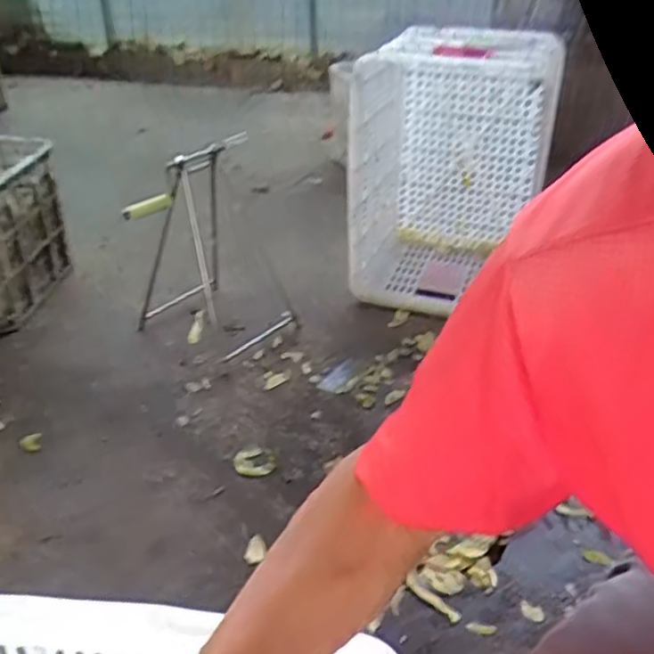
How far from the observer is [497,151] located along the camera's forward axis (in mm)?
1533

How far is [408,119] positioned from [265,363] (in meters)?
0.65

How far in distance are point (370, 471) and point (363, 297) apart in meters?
1.05

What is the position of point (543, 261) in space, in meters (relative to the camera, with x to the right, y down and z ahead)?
(0.087, -0.026, 0.273)

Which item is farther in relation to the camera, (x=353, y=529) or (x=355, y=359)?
(x=355, y=359)

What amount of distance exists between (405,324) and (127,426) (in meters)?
0.59

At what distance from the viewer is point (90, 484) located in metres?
1.01

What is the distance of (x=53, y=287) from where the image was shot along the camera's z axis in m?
1.52

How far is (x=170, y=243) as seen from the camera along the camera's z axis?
1.45m

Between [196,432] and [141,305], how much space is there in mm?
437

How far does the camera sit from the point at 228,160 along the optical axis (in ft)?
6.46

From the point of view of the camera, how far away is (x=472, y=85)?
150.0 cm

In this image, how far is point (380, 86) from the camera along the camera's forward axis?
1.36 metres

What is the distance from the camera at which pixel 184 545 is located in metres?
0.95

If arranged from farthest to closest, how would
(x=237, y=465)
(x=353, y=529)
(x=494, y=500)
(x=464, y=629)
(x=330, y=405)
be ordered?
(x=330, y=405) → (x=237, y=465) → (x=464, y=629) → (x=353, y=529) → (x=494, y=500)

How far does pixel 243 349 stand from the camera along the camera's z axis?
1.29 m

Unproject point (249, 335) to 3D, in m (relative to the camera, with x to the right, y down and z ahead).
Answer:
(-0.154, 0.017, 1.340)

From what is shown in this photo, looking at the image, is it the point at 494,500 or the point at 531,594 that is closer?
the point at 494,500

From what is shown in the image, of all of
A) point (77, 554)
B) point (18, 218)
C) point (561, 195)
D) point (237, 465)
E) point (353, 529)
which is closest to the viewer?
point (561, 195)

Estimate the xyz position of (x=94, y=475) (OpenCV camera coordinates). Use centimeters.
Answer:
(-35.3, 22.5, 103.0)

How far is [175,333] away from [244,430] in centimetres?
35.8

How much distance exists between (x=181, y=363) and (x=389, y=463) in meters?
0.97

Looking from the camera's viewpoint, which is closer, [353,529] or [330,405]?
[353,529]
